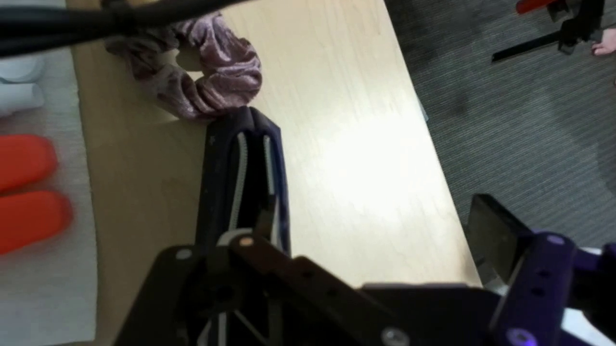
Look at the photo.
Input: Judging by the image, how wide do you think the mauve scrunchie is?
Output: 8.8 centimeters
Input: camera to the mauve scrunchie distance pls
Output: 27.1 centimeters
